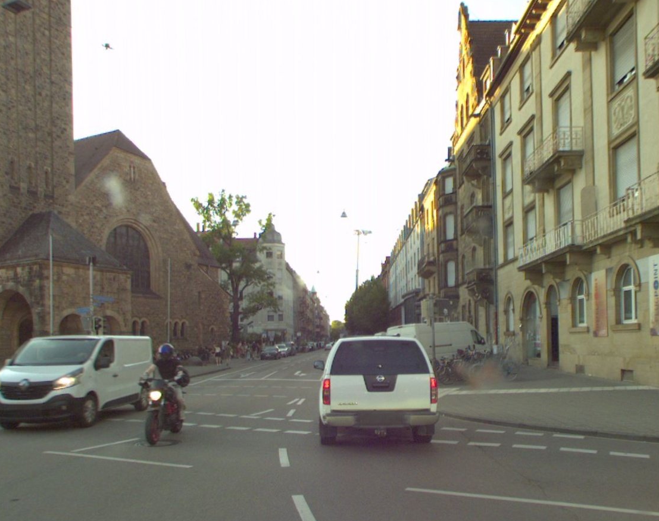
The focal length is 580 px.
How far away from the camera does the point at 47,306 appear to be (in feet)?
115

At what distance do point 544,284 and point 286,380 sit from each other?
40.1ft

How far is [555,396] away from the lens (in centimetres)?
1467

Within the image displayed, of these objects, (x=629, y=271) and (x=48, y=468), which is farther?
(x=629, y=271)

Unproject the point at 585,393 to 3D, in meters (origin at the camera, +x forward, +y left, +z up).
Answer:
(14.71, -6.76, -3.48)

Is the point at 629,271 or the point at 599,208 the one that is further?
the point at 599,208

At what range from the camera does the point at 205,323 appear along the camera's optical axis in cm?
6066

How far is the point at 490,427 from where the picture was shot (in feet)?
34.9

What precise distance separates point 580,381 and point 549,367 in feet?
20.2

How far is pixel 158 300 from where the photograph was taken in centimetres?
5331

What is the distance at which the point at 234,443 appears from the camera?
921 centimetres

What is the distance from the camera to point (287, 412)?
1369 cm

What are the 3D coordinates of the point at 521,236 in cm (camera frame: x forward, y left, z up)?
(2865, -952, 104)

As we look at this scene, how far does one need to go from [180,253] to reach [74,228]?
12162 millimetres

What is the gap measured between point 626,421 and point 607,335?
9.43 m

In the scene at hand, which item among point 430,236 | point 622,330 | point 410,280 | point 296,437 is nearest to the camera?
point 296,437

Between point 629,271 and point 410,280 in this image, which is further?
point 410,280

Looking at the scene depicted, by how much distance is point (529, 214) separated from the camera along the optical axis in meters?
28.1

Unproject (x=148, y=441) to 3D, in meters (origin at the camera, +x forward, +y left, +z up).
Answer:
(9.72, 3.12, -3.10)

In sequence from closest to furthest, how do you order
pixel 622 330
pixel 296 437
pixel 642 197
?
1. pixel 296 437
2. pixel 642 197
3. pixel 622 330

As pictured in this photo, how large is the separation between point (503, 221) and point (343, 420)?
25.9 m

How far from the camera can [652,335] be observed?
52.5 feet

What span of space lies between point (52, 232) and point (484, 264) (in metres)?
27.4
